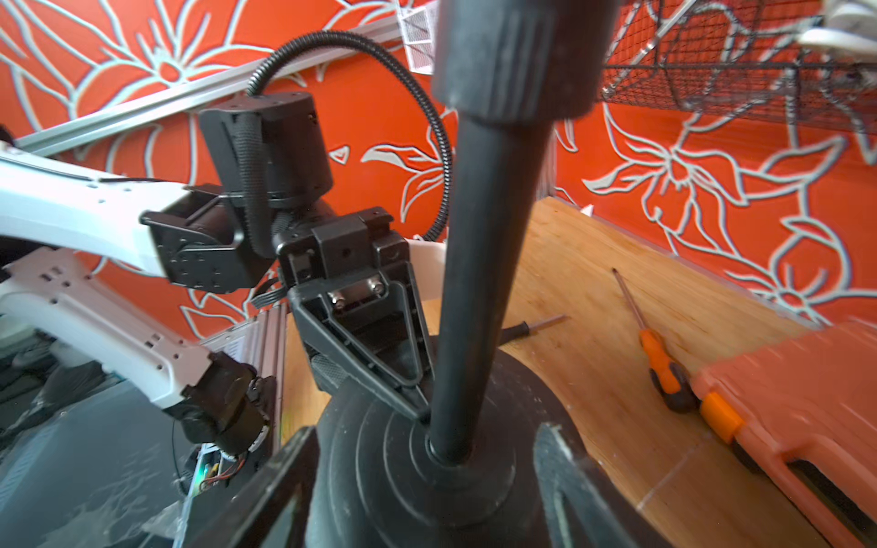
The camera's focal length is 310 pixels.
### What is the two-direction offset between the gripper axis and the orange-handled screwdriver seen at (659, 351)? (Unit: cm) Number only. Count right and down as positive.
(+29.6, +18.1)

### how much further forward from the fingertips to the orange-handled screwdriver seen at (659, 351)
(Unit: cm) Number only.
25.0

